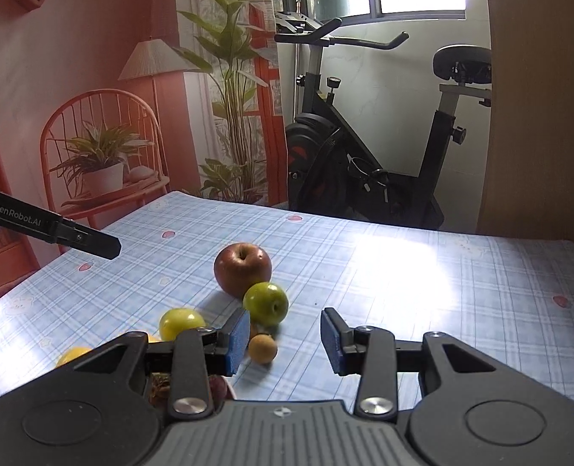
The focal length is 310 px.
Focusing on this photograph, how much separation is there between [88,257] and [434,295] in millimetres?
540

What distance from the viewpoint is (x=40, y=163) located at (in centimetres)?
72.6

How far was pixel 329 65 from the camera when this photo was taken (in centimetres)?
139.1

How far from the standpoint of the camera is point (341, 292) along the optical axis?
1.189 feet

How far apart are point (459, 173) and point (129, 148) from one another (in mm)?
1219

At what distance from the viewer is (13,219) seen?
0.436 feet

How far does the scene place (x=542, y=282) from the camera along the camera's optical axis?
31.8cm

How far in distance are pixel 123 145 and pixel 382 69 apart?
108.4cm

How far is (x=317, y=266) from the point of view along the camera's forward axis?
41.6cm

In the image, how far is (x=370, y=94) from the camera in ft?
4.325

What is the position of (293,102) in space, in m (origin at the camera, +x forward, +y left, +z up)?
(1.429, -0.031, 0.622)

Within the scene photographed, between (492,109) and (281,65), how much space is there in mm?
1216

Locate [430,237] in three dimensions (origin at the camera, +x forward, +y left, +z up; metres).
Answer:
(0.457, -0.222, -0.007)

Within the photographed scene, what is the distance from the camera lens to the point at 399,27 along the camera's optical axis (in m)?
1.047

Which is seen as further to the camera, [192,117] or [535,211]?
[192,117]

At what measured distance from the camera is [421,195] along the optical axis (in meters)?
0.979

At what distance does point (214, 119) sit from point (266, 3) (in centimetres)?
51.6

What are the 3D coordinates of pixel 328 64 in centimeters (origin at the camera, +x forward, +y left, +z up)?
(139.3, -20.6, 82.3)

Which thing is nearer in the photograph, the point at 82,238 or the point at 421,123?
the point at 82,238

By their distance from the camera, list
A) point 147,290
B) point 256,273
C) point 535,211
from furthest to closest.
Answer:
point 535,211 > point 147,290 > point 256,273

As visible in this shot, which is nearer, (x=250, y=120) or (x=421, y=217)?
(x=421, y=217)

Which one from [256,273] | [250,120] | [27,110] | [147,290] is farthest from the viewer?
[250,120]

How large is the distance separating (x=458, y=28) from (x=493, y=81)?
719 millimetres
